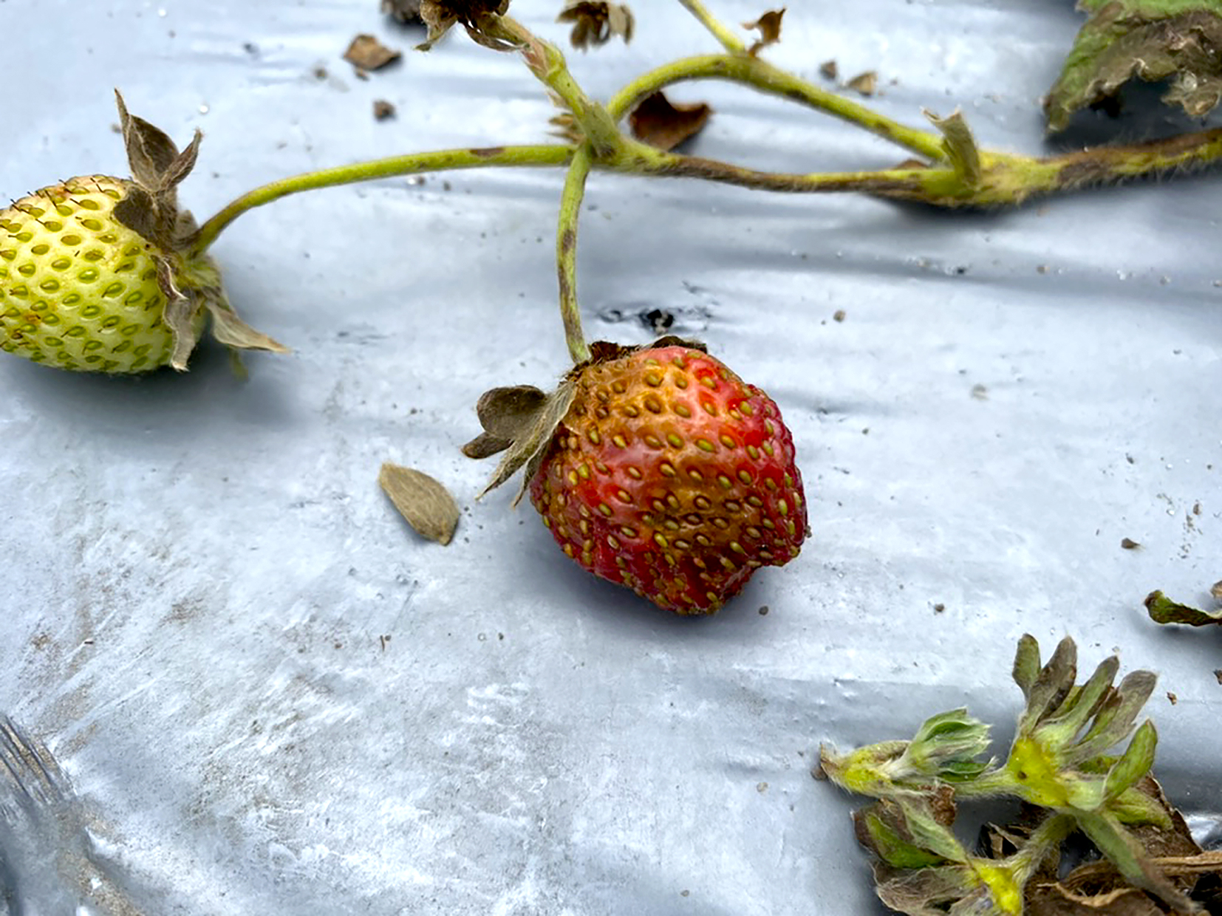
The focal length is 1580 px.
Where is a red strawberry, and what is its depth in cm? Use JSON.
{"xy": [672, 478], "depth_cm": 15.2}
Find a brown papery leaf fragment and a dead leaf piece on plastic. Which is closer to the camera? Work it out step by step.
Brown papery leaf fragment: pixel (666, 121), depth ≈ 19.9 cm
Dead leaf piece on plastic: pixel (420, 501), depth ≈ 17.7 cm
Comparison: 17.7 < 19.9
Closer to the camera: dead leaf piece on plastic
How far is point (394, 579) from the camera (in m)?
0.174
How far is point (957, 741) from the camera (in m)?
0.151
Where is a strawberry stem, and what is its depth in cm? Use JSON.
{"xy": [377, 170], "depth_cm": 17.0}
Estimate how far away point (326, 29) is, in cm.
20.5
